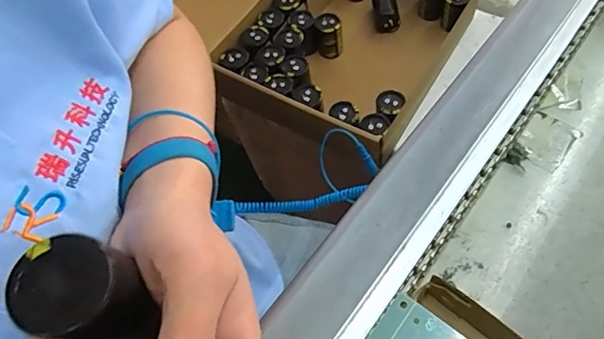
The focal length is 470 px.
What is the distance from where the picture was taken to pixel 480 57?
0.312m

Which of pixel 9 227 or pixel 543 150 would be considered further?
pixel 543 150

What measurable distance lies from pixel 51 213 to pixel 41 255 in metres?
0.056

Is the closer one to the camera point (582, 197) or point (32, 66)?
point (32, 66)

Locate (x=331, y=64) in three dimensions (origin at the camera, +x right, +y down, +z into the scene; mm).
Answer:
(44, -147, 647)

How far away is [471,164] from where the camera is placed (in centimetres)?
27.1

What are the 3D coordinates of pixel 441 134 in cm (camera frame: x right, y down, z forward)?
(8.8, -2.2, 28.0)

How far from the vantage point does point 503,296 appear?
13.19 inches

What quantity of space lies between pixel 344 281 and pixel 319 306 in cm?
1.8

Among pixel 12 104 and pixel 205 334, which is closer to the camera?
pixel 205 334

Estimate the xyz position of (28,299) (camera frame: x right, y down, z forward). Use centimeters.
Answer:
(-8.8, 4.2, 16.6)

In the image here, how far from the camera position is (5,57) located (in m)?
0.213

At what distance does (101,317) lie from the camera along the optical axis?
0.575 ft

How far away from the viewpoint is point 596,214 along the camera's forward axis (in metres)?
0.354

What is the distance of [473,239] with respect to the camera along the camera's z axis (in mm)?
359

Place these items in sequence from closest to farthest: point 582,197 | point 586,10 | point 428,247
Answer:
point 428,247, point 586,10, point 582,197

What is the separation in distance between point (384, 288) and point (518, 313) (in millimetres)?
149

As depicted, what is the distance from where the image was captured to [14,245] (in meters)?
0.210

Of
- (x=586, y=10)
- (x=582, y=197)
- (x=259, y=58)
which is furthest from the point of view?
(x=259, y=58)

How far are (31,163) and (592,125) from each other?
16.60 inches

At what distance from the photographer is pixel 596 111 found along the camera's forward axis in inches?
15.82

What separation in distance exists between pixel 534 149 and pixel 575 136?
0.043 meters

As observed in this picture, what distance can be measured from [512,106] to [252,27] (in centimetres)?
41.2
